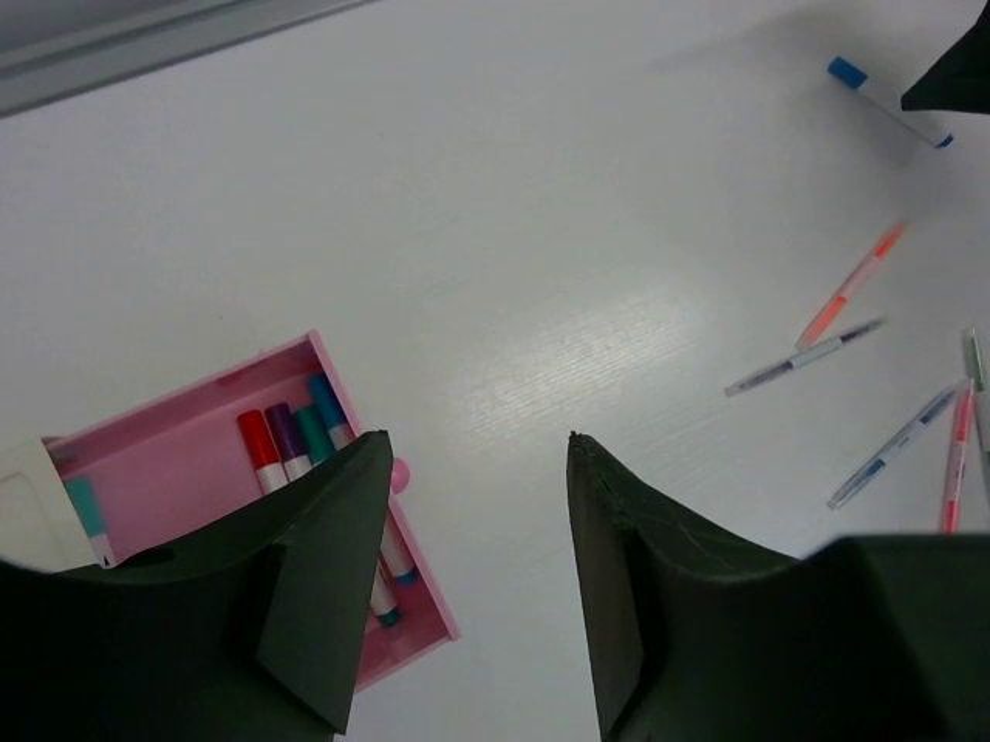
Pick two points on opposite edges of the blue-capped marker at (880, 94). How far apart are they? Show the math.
Actual size ≈ 12.5 cm
Edges: (832, 61), (949, 143)
Apparent size = √((949 − 832)² + (143 − 61)²) = 143 px
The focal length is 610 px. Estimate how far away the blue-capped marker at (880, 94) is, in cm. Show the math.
Depth = focal length × actual size ÷ apparent size = 610 × 12.5 ÷ 143 = 53.3 cm
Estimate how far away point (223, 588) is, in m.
0.062
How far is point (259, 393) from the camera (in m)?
0.323
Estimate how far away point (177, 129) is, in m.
0.416
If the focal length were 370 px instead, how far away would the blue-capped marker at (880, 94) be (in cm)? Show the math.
Depth = focal length × actual size ÷ apparent size = 370 × 12.5 ÷ 143 = 32.3 cm
